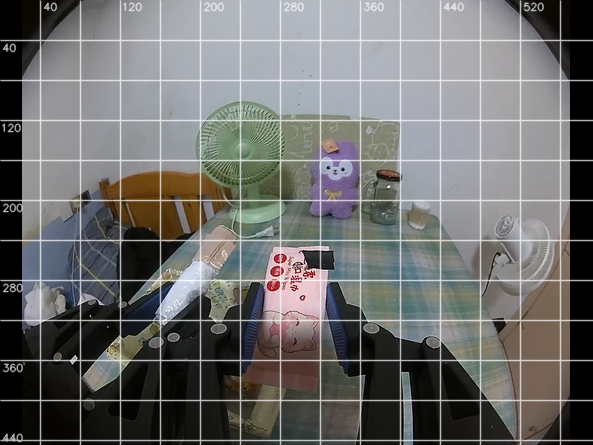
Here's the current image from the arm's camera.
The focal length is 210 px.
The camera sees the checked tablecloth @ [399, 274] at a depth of 378 mm.
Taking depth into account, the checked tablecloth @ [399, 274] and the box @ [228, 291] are 319 mm apart.
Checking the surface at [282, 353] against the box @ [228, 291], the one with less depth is the surface at [282, 353].
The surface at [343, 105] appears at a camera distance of 507 mm.
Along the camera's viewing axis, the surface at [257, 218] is 575 mm out.
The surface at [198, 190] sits 723 mm from the camera.
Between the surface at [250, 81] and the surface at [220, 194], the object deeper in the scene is the surface at [220, 194].
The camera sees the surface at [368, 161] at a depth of 579 mm.
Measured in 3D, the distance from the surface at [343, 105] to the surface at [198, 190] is 582 mm.
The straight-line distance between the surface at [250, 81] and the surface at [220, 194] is 403 mm.
